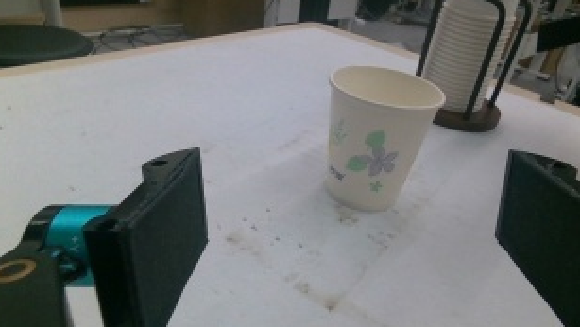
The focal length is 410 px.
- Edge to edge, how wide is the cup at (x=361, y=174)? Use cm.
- About 5.8cm
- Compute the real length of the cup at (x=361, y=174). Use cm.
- About 9.7cm
